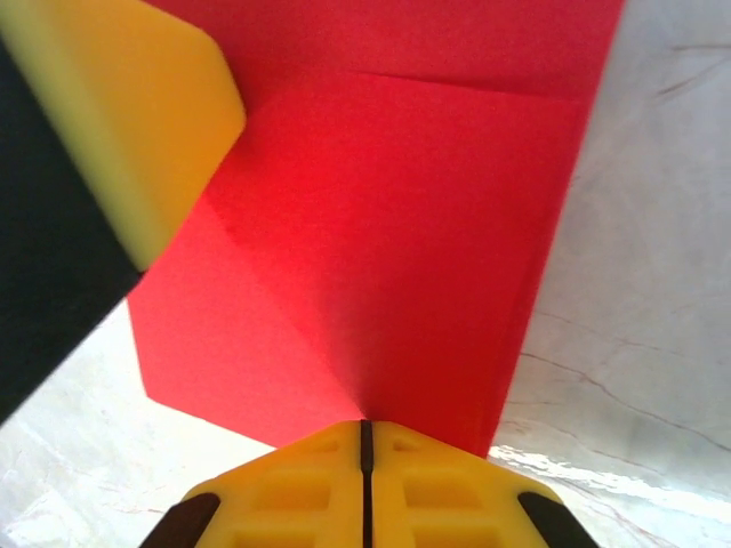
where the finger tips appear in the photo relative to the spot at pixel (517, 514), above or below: above
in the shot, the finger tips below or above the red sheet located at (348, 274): below
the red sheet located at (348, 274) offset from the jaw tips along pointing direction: 0.9 cm
